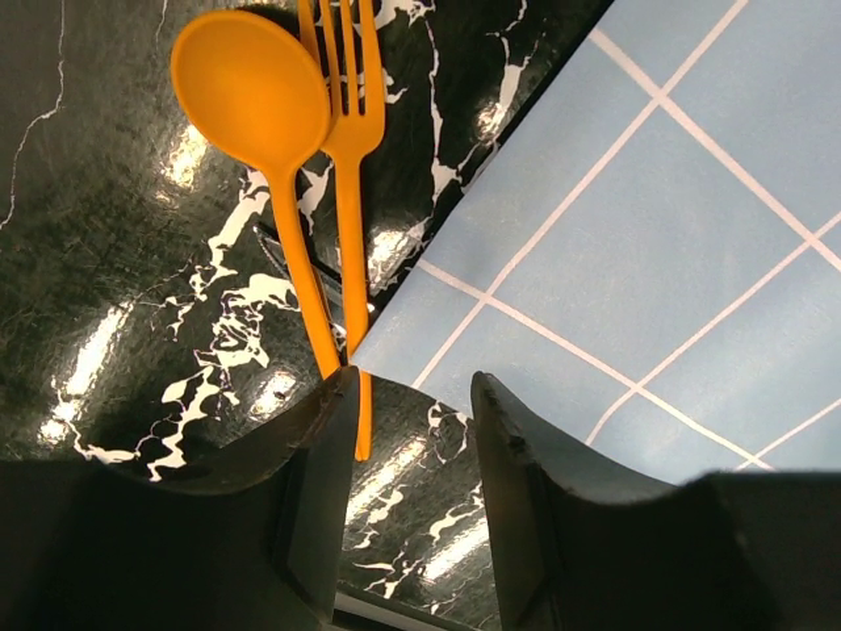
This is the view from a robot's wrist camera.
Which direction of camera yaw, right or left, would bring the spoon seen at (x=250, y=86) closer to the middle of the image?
left
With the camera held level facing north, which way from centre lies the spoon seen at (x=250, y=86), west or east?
west
